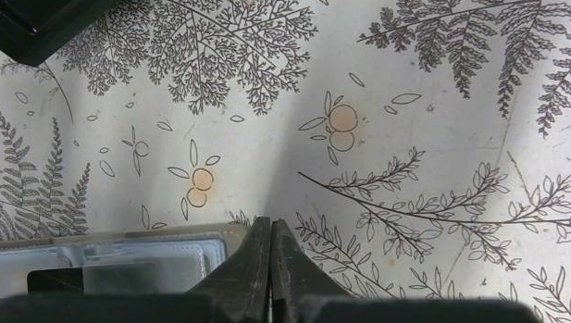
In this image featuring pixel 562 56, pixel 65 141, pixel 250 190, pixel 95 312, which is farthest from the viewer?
pixel 65 141

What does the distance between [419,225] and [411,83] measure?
4.8 centimetres

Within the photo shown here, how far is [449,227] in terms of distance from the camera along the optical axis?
0.440 ft

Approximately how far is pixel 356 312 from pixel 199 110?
138mm

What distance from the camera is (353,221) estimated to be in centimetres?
14.3

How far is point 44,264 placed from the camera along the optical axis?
0.175 metres

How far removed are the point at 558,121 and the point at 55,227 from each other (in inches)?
8.16

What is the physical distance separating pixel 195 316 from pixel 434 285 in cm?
12.3

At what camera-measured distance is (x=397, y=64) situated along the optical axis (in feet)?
0.450

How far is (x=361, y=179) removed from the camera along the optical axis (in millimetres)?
142

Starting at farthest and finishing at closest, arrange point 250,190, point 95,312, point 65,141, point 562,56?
1. point 65,141
2. point 250,190
3. point 562,56
4. point 95,312

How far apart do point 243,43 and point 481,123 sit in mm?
88

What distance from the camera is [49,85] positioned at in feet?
0.599

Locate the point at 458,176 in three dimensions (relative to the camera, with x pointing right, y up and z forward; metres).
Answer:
(0.057, -0.005, 0.133)

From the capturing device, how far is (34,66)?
0.497ft

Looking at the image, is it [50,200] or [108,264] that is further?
[50,200]

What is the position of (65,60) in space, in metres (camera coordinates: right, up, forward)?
(-0.100, 0.046, 0.179)

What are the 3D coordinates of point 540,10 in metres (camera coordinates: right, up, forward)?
(0.077, 0.046, 0.124)

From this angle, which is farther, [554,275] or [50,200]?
[50,200]

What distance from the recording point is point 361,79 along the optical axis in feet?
0.461

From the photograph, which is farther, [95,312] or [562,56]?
[562,56]

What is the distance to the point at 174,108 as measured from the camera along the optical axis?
163 mm

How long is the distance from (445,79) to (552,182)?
46 mm
